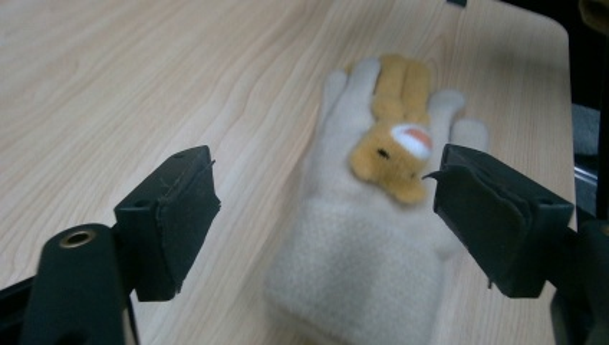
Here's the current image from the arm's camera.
<question>Can you see whether pixel column 560, row 61 or pixel column 341, row 220 is farther from the camera?</question>
<answer>pixel column 560, row 61</answer>
<question>For my depth test, please say which of pixel column 440, row 58 and pixel column 289, row 295 is the farther object.</question>
<answer>pixel column 440, row 58</answer>
<question>how far away is pixel column 289, row 295 from pixel column 440, row 58
In centimeters, please. Just the number.</question>
<answer>23.9</answer>
